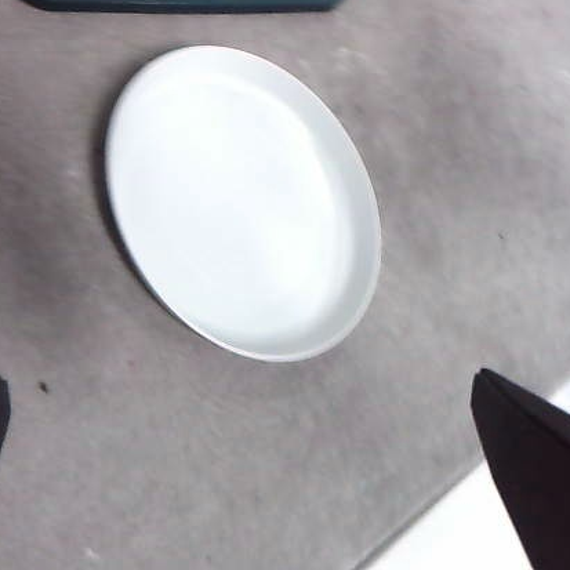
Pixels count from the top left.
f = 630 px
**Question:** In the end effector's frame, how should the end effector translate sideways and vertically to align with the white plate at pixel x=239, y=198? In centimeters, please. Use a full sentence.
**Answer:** To center the white plate at pixel x=239, y=198 on the tool axis, the gripper moves 0.4 cm to the left and 3.5 cm down.

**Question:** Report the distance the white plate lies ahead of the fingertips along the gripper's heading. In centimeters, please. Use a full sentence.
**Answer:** Measured along the approach axis, the fingertips are short of the white plate by 25.0 cm.

